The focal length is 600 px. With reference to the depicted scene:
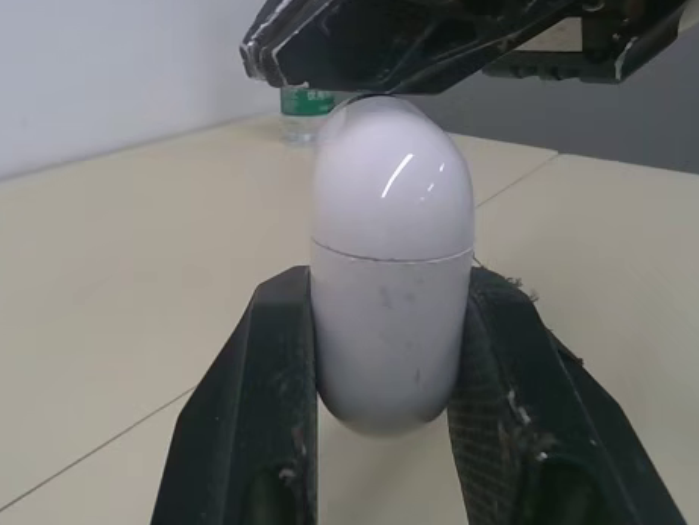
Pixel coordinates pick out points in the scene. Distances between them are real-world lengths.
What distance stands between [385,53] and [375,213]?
27mm

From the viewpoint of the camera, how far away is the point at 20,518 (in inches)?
8.72

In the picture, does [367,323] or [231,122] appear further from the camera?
[231,122]

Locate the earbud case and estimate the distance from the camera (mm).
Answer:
(390, 249), 69 mm

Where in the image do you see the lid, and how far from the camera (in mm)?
[393,179], 70 mm

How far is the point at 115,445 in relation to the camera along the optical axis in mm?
257

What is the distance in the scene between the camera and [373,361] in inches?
2.91

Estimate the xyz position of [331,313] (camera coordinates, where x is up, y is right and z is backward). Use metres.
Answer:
(-0.006, -0.002, -0.075)

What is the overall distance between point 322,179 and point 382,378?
0.084 feet

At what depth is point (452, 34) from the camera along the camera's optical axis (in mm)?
87

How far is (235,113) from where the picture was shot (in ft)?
2.486

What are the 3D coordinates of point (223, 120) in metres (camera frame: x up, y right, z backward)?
(0.181, -0.160, -0.748)

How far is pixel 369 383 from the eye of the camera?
0.076 metres

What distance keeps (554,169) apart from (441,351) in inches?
22.93

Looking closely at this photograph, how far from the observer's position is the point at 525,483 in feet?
0.204

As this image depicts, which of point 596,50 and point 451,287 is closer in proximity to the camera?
point 451,287

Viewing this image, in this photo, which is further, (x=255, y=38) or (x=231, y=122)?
(x=231, y=122)

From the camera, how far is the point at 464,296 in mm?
77

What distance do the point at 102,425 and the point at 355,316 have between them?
0.769 feet
